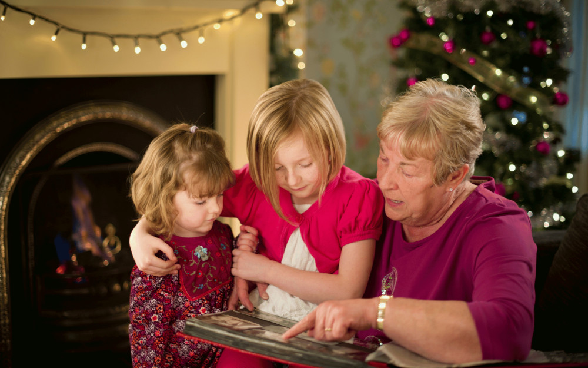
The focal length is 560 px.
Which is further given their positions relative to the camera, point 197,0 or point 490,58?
point 490,58

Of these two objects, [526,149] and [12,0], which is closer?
[12,0]

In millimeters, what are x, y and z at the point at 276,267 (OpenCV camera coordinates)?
(-42, 199, 1341)

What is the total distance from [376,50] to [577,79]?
4.34ft

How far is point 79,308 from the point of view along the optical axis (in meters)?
2.43

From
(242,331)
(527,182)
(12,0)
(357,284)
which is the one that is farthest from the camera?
(527,182)

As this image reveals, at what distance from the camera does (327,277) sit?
1.29 metres

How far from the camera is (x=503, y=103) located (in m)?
2.86

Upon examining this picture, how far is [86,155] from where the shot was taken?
245 cm

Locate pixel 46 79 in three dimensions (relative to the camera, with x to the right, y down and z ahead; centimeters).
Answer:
(-96, -40, 216)

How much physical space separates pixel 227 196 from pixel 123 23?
113cm

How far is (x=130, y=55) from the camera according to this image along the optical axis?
2.28 meters

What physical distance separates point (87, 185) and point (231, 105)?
735 millimetres

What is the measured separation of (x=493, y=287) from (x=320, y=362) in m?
0.34

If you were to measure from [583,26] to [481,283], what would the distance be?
10.3ft

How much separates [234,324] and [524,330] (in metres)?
0.54

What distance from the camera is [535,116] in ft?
9.51

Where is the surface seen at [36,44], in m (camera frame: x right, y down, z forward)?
(-0.94, -0.51, 2.05)

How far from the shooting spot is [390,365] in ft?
2.95

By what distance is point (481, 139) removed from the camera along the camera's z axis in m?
1.26

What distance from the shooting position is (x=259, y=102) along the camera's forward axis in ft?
4.41

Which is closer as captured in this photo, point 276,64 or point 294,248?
point 294,248

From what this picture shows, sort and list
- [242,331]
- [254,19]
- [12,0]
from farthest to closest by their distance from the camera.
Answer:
[254,19], [12,0], [242,331]
